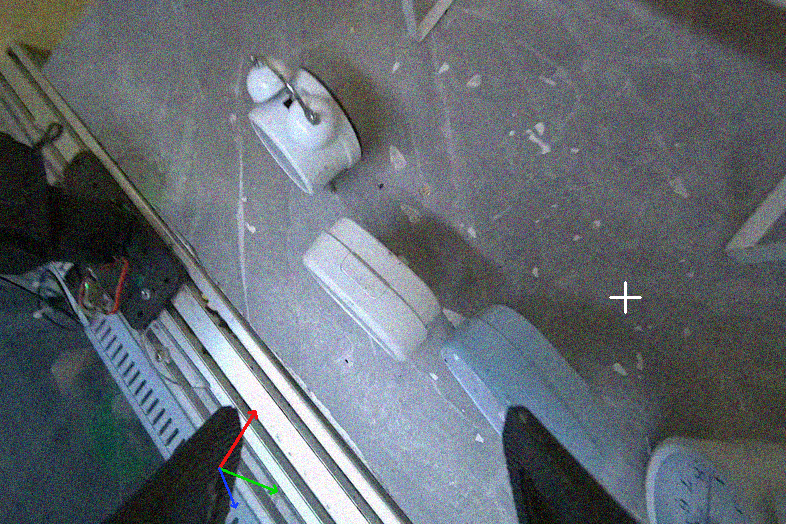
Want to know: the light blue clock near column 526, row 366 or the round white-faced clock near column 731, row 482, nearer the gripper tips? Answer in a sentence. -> Of the round white-faced clock near column 731, row 482 and the light blue clock near column 526, row 366, the fingertips are closer to the light blue clock.
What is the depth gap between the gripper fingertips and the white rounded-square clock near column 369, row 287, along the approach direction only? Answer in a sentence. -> Only counting the approach direction, the white rounded-square clock near column 369, row 287 is forward of the fingertip plane by 10.2 centimeters.
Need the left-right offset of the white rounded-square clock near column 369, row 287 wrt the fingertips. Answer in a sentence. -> Centering the tool tip on the white rounded-square clock near column 369, row 287 calls for a sideways translation of 0.1 centimeters right.
